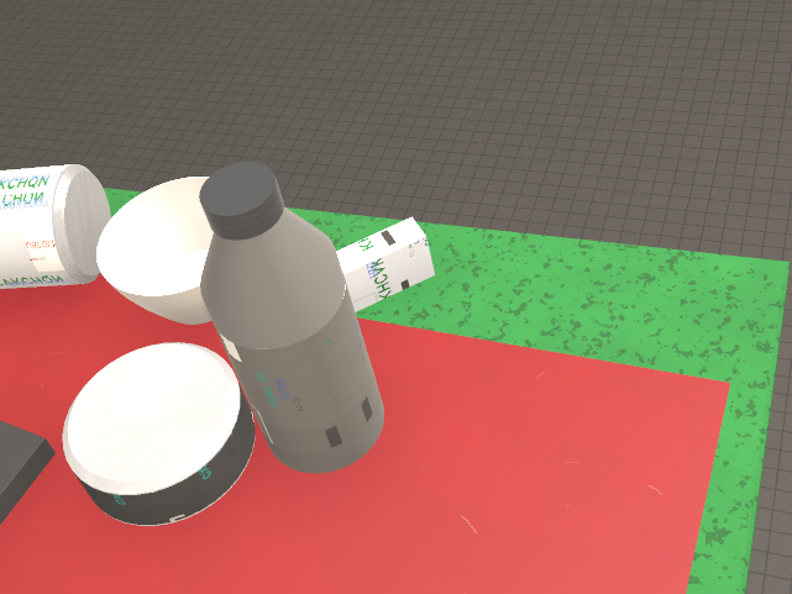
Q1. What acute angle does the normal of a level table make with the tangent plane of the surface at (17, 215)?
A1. About 55°.

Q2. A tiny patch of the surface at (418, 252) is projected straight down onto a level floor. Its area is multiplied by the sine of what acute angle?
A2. About 0°.

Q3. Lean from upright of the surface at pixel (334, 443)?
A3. About 0°.

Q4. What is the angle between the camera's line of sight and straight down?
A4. About 43°.

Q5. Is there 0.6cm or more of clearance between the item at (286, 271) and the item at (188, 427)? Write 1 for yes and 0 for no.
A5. 0

